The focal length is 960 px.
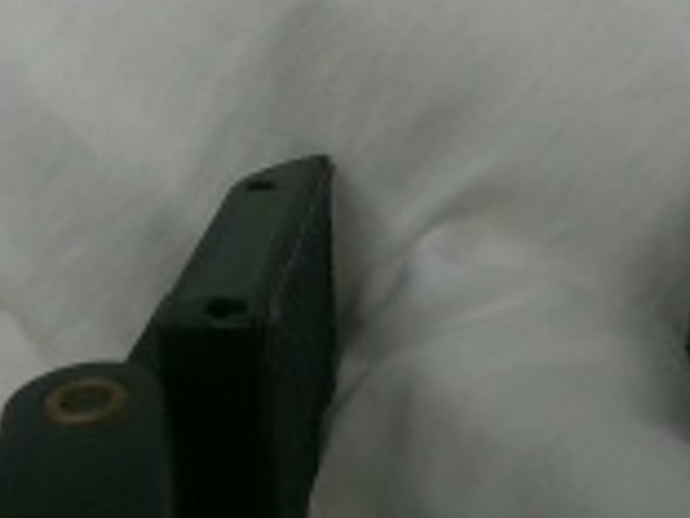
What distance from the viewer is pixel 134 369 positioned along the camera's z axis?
76 millimetres

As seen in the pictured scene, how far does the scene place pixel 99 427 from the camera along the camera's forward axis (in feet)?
0.229

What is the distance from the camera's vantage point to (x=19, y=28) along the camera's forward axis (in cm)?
15.3

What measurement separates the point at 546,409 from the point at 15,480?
0.197ft

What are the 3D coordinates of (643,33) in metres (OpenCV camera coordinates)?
(0.044, -0.033, 0.136)

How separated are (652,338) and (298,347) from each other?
2.25 inches

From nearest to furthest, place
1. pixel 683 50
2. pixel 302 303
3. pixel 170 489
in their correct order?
pixel 170 489, pixel 302 303, pixel 683 50

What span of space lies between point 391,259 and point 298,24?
38mm

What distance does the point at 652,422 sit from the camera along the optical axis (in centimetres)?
10.1

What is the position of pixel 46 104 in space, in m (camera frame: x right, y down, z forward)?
(-0.046, -0.024, 0.153)

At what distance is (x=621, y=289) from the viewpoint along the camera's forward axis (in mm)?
135

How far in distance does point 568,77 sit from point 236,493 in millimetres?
85

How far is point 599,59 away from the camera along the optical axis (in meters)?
0.138

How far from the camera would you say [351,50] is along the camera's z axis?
141 mm

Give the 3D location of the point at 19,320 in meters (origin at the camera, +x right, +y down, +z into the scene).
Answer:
(-0.049, 0.009, 0.153)

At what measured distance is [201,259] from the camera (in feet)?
0.286

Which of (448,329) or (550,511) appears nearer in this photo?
(550,511)

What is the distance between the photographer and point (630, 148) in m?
0.129

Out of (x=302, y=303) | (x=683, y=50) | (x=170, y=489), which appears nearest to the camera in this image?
(x=170, y=489)

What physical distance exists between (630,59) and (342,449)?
6.8 centimetres

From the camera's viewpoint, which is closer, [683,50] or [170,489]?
[170,489]

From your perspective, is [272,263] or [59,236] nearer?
[272,263]
